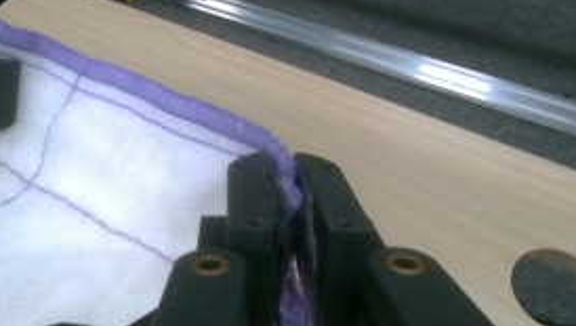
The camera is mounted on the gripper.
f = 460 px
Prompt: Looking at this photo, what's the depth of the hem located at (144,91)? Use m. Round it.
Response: 0.12 meters

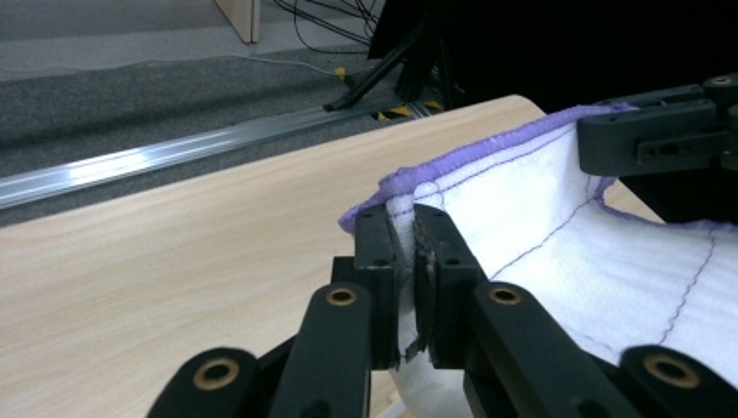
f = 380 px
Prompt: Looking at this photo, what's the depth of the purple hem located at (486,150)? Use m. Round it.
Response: 0.13 meters

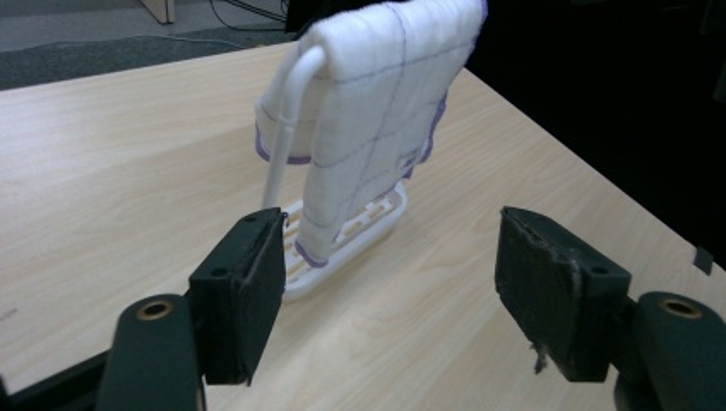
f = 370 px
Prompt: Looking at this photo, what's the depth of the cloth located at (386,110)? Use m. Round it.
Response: 0.19 meters

